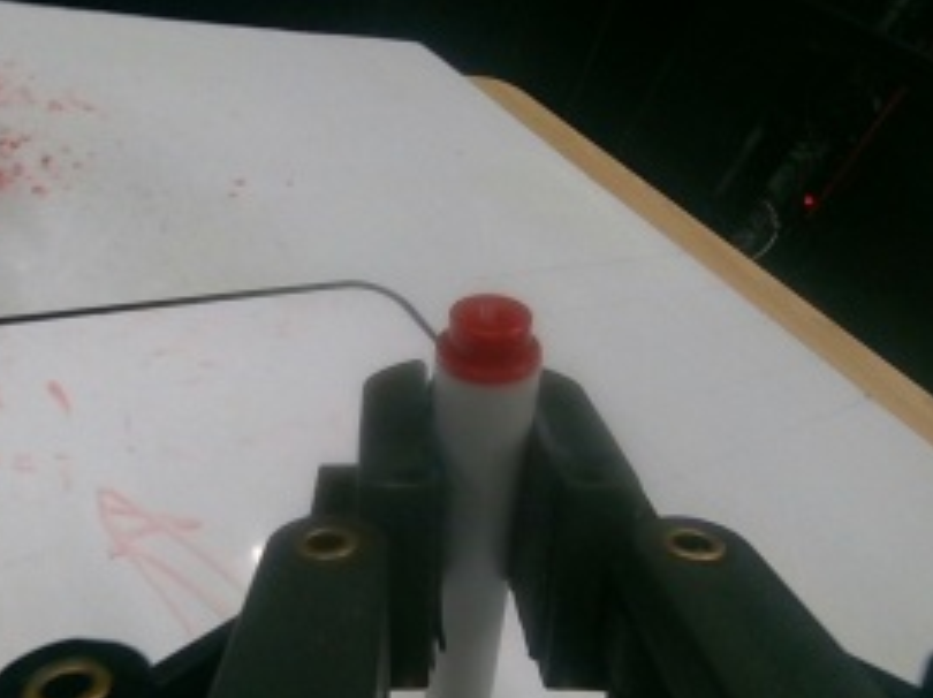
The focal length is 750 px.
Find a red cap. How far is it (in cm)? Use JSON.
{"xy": [488, 350], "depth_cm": 8.3}
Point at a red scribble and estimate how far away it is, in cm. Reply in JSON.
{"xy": [143, 530], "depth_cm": 18.1}
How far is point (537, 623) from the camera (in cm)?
8.3
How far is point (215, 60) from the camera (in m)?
0.42
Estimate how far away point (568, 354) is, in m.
0.30
